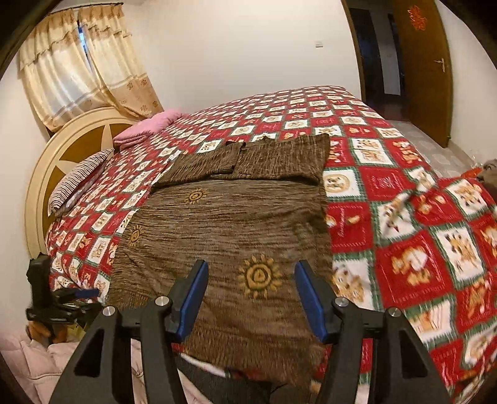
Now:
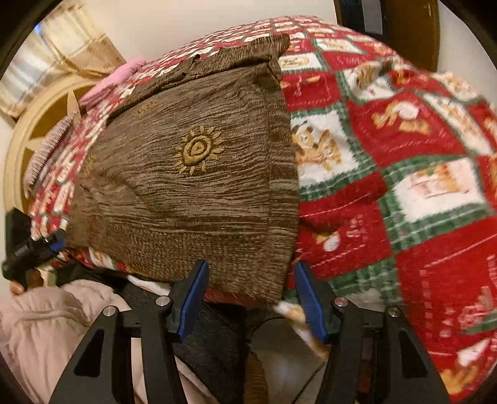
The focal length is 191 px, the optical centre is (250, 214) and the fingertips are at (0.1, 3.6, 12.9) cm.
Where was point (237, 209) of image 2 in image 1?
[289, 331]
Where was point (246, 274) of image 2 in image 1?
[291, 371]
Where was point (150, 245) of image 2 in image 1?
[216, 343]
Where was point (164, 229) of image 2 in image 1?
[230, 334]
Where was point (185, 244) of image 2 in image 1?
[248, 348]
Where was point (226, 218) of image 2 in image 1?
[282, 337]
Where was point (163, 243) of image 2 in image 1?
[228, 344]
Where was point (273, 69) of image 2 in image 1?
[321, 198]
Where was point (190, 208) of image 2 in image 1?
[256, 327]
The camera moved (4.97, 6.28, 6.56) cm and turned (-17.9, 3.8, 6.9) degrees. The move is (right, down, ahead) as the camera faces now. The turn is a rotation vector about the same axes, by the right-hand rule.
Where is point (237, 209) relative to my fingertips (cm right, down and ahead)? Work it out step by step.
Match in image 1: (289, 331)
Lens distortion: too large to triangulate
Depth by eye ≈ 13.6 cm
Right of the camera = (x - centre x) * depth / focal length = (237 - 250) * 13.6 / 191 = -0.9 cm
Down from the camera = (y - centre y) * depth / focal length = (209 - 214) * 13.6 / 191 = -0.4 cm
From the fingertips = (right, down, depth) - fingertips = (-0.9, -0.4, 13.6) - (0.1, 3.6, 12.9) = (-1.0, -4.0, 0.7) cm
Between the fingers? no
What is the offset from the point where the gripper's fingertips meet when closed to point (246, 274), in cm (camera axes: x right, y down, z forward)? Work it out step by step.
Match in image 1: (291, 371)
Lens distortion: too large to triangulate
Depth by eye ≈ 12.2 cm
Right of the camera ≈ -0.2 cm
Down from the camera ≈ 4.0 cm
From the fingertips = (right, down, depth) - fingertips = (-0.2, 4.0, 12.2) - (0.1, 3.6, 12.9) = (-0.3, 0.4, -0.7) cm
Between the fingers? yes
